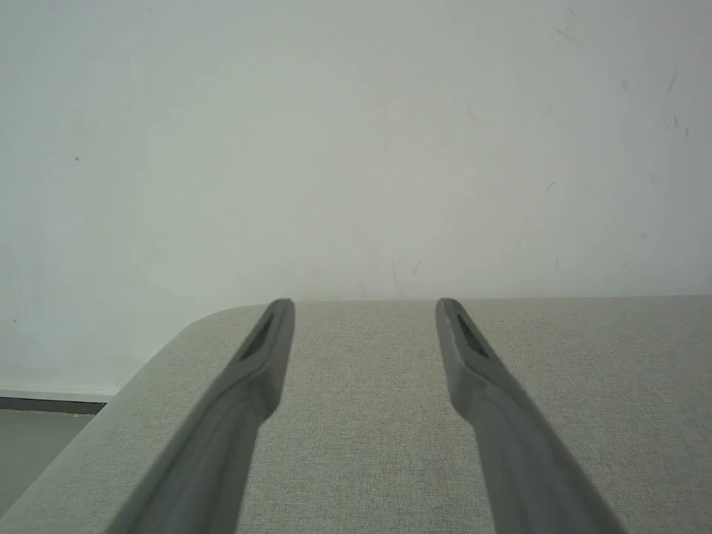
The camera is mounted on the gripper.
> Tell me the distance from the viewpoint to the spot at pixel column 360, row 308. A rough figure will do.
47 cm
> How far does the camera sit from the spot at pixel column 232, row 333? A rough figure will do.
46 cm
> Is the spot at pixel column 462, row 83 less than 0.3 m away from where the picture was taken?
no
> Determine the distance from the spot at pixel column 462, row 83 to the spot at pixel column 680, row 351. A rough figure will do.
40 cm
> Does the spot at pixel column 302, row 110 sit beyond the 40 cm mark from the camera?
yes
